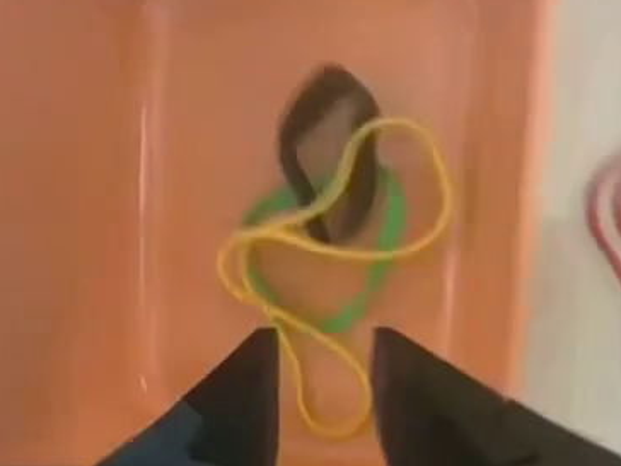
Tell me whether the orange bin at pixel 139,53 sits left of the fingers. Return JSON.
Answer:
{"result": true}
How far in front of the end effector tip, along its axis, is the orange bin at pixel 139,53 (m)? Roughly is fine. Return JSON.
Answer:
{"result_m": 0.11}
